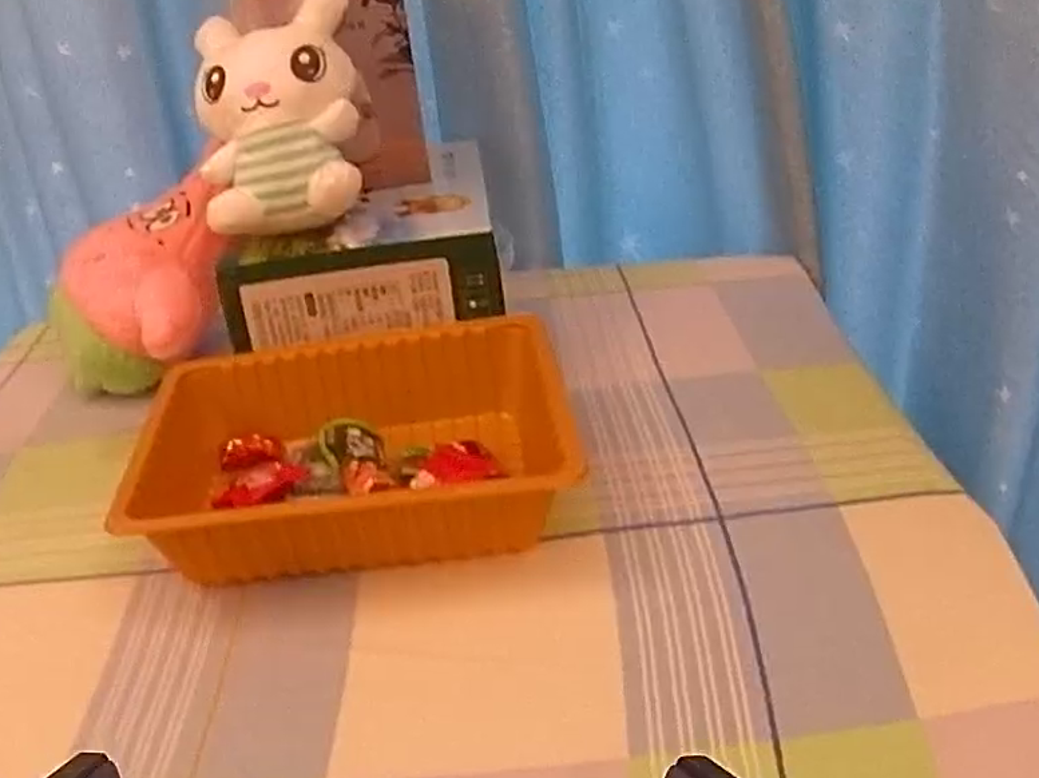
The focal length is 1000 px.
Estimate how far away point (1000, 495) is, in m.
0.95
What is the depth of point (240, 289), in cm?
71.3
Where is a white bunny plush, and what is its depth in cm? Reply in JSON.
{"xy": [272, 91], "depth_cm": 67.0}
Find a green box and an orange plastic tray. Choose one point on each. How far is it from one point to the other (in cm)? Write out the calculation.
Green box: at (428, 266), depth: about 69.7 cm
Orange plastic tray: at (487, 381), depth: about 71.1 cm
Gap in the image plane: about 9.2 cm
Depth gap = 71.1 - 69.7 = 1.4 cm
Distance = sqrt(gap in the image plane^2 + depth gap^2) = sqrt(9.2^2 + 1.4^2) = 9.3 cm
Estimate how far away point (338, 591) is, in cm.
59.6
